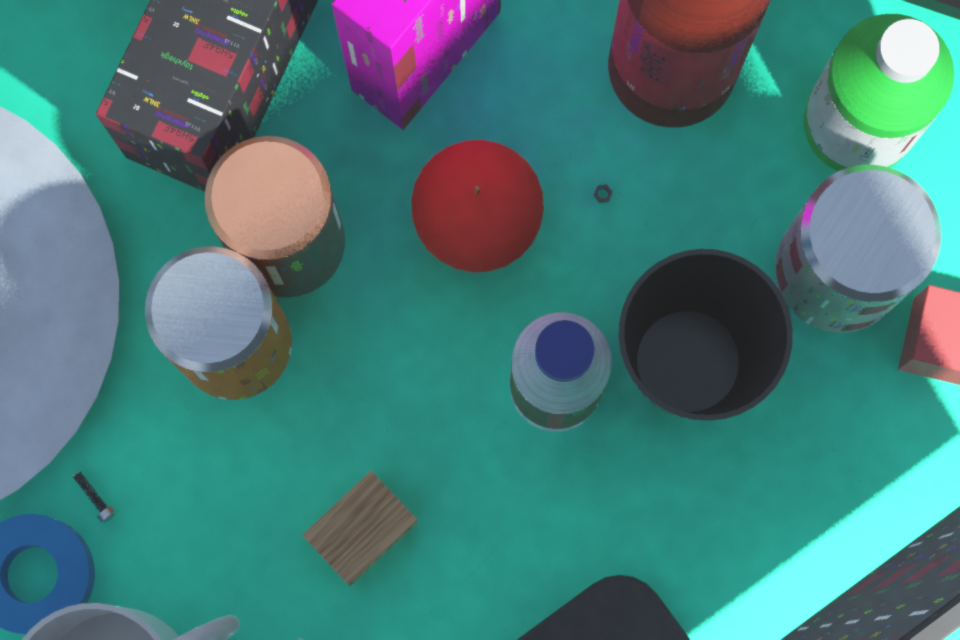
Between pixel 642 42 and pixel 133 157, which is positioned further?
pixel 133 157

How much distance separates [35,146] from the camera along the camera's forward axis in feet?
3.967

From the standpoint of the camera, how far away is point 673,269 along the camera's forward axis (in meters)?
1.126

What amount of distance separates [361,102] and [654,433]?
0.845 ft

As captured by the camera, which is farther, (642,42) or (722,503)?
(722,503)

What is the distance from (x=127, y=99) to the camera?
3.703 feet

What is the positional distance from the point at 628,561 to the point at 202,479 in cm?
24.6

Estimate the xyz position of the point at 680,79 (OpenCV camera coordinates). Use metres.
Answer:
(0.108, -0.129, 1.129)

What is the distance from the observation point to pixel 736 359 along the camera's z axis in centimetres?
120.1

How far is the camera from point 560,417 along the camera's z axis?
113.1cm

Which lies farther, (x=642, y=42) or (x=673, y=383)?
(x=673, y=383)

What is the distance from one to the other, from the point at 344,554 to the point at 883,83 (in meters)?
0.388

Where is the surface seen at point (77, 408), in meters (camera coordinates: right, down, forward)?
(-0.226, 0.050, 1.184)

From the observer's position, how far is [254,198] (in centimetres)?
109.6

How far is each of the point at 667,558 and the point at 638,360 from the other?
113 mm

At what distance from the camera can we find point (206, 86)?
1130 millimetres

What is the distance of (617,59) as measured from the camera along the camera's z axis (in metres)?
1.179
